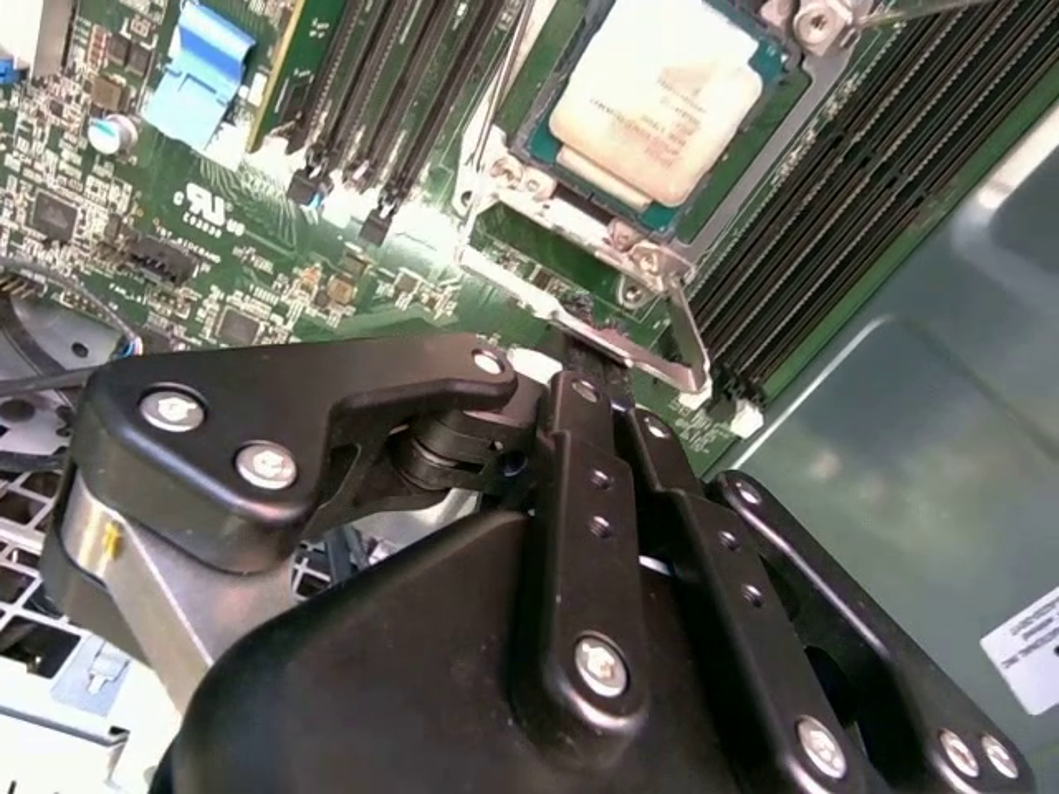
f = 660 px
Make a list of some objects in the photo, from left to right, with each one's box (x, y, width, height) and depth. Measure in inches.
1. green circuit board: [0, 0, 902, 471], 7.8 in
2. small cylindrical capacitor: [88, 114, 51, 41], 6.7 in
3. blue plastic clip: [144, 3, 111, 148], 6.5 in
4. black memory slot: [286, 0, 80, 152], 6.6 in
5. black memory slot: [323, 0, 94, 164], 6.4 in
6. black memory slot: [346, 0, 116, 189], 6.9 in
7. black memory slot: [384, 0, 121, 203], 7.0 in
8. black memory slot: [713, 36, 272, 325], 7.0 in
9. black memory slot: [733, 7, 326, 373], 6.6 in

